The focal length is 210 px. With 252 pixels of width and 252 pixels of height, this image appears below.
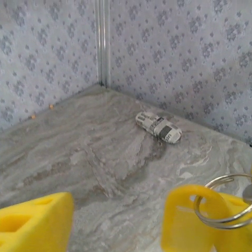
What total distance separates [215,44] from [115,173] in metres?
0.486

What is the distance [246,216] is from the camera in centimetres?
6.4

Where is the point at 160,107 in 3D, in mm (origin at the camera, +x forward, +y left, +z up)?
(858, -145, 76)

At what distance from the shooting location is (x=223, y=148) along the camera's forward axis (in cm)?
61.0

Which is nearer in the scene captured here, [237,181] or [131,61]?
[237,181]

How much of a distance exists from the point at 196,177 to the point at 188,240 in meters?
0.462

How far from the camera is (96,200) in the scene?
463 mm

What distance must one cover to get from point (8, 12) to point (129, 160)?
1.640 ft

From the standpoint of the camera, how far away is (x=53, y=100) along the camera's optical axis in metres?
0.776

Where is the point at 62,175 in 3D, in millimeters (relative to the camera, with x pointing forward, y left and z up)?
(515, 156, -121)

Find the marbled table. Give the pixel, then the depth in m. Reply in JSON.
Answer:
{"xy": [73, 152], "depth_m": 0.577}

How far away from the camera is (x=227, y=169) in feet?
1.782

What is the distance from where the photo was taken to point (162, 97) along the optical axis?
0.826 m

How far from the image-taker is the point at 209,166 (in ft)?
1.804

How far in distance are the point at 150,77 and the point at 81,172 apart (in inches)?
18.59

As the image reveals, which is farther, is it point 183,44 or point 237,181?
point 183,44

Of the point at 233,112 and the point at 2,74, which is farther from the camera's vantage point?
the point at 233,112

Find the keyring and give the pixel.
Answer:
(225, 224)

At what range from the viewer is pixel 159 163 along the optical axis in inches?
21.80
